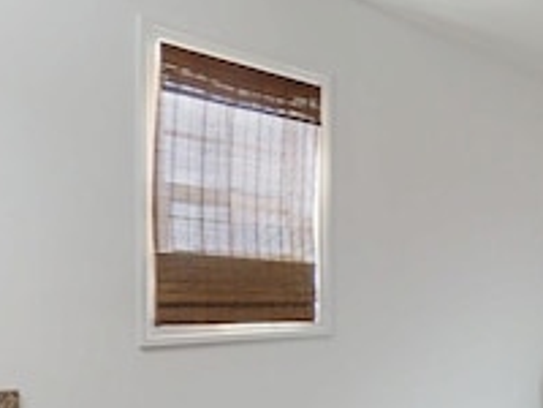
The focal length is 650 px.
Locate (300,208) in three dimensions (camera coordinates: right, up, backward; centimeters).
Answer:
(13, -2, -249)

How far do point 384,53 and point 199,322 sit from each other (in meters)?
1.31

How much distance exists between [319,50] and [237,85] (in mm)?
369

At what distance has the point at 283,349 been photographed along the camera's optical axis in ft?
7.74

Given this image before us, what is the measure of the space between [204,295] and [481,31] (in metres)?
1.63

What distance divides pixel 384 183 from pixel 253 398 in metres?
0.99

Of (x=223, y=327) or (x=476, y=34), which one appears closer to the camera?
(x=223, y=327)

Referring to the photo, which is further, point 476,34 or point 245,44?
point 476,34

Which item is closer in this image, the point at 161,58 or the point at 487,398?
the point at 161,58

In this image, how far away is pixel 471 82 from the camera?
302 centimetres

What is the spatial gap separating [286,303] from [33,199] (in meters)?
0.84

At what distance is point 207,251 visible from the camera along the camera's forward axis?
2298 millimetres

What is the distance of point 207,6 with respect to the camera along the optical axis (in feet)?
7.80

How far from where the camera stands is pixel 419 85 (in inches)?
112

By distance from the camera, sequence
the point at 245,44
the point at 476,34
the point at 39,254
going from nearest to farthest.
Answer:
the point at 39,254, the point at 245,44, the point at 476,34

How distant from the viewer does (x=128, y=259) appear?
84.6 inches

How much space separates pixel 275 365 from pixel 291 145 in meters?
0.79

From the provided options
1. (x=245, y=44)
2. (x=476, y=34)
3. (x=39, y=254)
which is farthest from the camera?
(x=476, y=34)

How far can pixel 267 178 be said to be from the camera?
2.44m

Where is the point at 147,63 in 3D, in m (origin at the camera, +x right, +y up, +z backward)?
(-0.33, 0.41, -2.26)

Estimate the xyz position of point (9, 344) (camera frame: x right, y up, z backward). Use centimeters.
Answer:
(-64, -38, -196)

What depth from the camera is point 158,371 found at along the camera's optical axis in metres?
2.15

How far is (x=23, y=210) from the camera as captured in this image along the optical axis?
203 centimetres
